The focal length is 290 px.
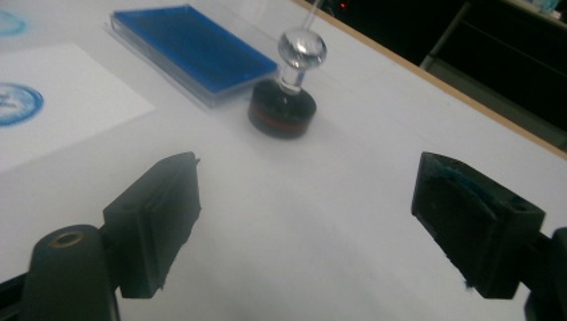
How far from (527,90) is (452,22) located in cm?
47.5

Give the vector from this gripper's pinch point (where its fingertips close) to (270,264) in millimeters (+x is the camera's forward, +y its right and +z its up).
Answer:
(43, -15, -49)

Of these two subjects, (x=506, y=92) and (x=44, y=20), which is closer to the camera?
(x=44, y=20)

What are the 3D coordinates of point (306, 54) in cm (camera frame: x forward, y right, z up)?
(19.4, 1.6, 7.1)

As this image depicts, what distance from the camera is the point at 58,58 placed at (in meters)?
0.220

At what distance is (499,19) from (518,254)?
1.670m

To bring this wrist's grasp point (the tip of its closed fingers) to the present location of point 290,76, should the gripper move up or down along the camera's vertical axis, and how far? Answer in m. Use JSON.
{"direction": "up", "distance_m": 0.067}

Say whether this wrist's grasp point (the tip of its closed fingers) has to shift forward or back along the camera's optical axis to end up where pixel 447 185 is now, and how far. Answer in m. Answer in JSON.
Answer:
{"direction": "back", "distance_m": 0.033}

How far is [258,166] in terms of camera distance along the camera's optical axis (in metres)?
0.202

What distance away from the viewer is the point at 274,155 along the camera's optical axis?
0.215 metres

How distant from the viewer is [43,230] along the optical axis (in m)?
0.134

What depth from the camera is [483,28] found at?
135.5cm

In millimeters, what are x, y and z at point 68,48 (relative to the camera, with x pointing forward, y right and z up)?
(231, -171, 89)

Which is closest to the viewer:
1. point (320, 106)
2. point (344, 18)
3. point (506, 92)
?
point (320, 106)

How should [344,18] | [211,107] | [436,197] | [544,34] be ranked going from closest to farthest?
1. [436,197]
2. [211,107]
3. [544,34]
4. [344,18]

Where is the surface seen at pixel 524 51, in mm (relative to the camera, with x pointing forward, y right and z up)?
(1294, 1085, 488)

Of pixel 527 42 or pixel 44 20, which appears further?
pixel 527 42

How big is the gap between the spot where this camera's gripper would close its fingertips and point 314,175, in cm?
10.1

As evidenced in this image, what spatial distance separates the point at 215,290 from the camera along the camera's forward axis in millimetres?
139

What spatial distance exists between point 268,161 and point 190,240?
0.080m

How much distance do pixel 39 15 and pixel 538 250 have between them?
0.356m

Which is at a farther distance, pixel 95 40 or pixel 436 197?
pixel 95 40

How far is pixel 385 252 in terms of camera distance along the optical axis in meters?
0.184

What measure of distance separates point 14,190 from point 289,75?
0.171 m

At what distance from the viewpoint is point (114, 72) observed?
0.744 feet

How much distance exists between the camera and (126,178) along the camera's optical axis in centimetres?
16.5
